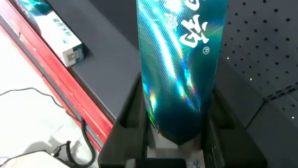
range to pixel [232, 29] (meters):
0.380
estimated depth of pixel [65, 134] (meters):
1.128
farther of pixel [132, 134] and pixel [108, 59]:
pixel [108, 59]
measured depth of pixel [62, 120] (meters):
1.146
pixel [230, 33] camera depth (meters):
0.389
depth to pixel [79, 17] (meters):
0.421
